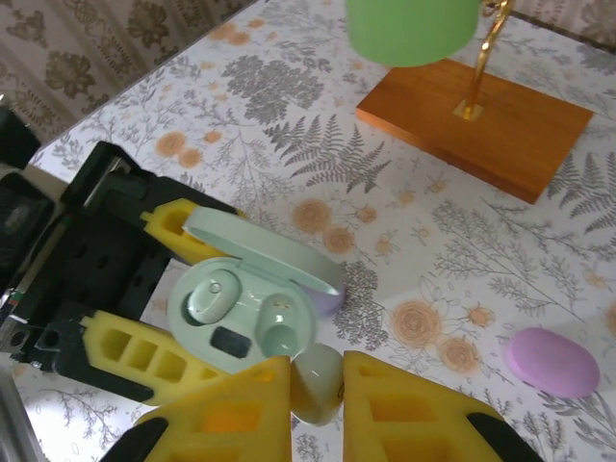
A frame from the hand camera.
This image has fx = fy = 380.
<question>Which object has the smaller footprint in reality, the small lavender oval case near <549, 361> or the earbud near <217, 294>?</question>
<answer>the earbud</answer>
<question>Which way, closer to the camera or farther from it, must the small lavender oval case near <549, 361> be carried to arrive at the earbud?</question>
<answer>closer</answer>
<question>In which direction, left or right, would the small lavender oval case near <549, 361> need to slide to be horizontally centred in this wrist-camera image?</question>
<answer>left</answer>
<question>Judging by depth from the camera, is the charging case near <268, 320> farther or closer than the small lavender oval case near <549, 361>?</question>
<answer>closer</answer>
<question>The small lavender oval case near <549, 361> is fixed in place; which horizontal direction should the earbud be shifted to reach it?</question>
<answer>right</answer>
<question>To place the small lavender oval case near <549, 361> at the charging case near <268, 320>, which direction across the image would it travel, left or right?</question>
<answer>left</answer>
